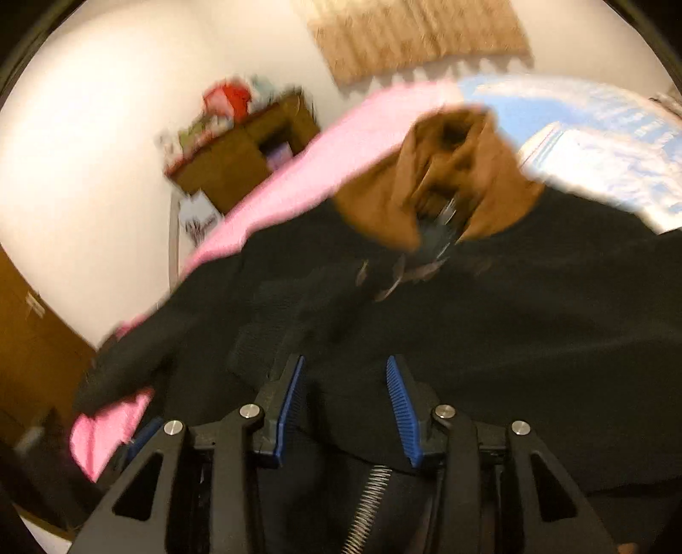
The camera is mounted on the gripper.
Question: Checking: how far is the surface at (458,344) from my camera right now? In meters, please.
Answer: ~0.128 m.

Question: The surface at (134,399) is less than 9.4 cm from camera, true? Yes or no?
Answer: No.

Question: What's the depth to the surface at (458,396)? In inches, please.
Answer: ~4.5 in.

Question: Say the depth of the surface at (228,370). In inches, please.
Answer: ~7.0 in.

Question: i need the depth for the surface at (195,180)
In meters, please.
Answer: ~1.381 m.

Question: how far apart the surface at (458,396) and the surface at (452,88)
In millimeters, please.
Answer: ~921 mm.

